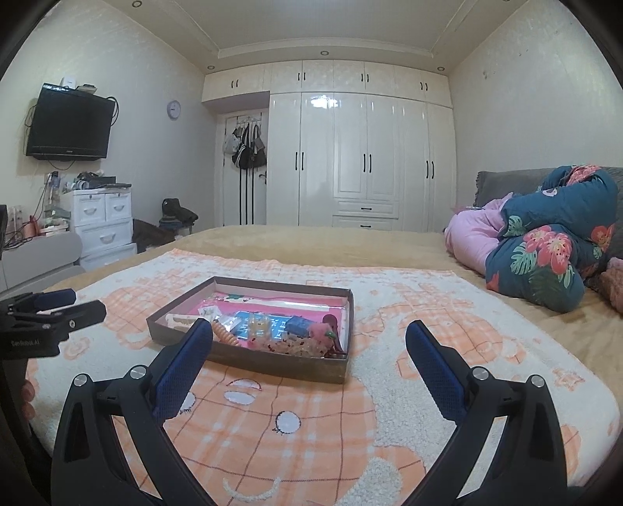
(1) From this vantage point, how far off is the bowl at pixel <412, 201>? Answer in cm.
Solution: I don't see the bowl anywhere in the frame.
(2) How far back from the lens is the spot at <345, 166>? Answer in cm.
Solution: Around 262.2cm.
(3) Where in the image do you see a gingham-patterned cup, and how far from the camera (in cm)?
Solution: I don't see a gingham-patterned cup.
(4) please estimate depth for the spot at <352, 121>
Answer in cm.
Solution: Somewhere near 248.2cm.
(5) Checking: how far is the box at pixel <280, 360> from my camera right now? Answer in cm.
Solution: 26.0cm, roughly.
